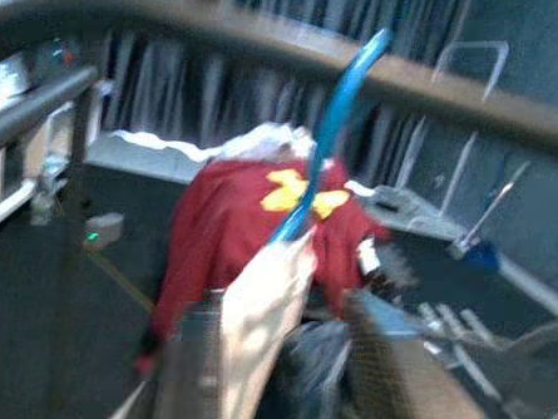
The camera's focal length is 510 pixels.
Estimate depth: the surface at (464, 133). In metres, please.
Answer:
0.202 metres
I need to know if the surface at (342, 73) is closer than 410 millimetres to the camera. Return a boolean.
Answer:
true
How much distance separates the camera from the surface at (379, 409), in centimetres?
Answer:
8.3 centimetres
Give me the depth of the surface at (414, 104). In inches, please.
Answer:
7.6 inches
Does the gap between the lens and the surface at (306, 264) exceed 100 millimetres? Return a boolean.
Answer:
true
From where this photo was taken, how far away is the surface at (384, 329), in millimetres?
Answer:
91 millimetres
